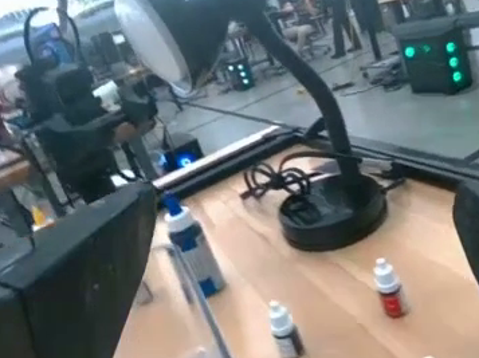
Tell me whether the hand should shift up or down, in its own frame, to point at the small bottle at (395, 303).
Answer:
down
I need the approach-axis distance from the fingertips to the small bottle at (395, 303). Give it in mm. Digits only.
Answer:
176
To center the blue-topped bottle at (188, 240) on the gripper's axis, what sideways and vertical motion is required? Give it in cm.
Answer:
9.6 left and 20.0 down
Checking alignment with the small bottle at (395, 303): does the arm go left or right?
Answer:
right
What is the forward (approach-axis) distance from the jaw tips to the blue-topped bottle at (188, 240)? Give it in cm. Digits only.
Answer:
28.2
